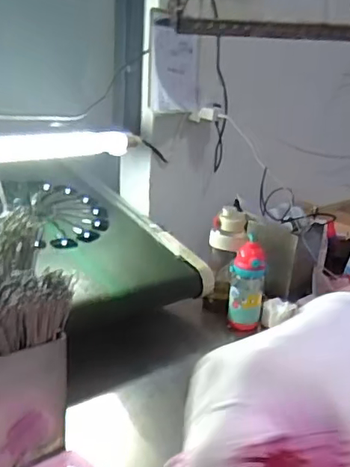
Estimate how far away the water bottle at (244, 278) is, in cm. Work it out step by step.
Edge pixels: (251, 234), (241, 333)
True size ≈ 23.4 cm
Size in the image = √((251 − 241)² + (333 − 234)²) = 100 px
Focal length ≈ 520 px
Depth = focal length × true size ÷ size in the image = 520 × 23.4 ÷ 100 = 121.7 cm
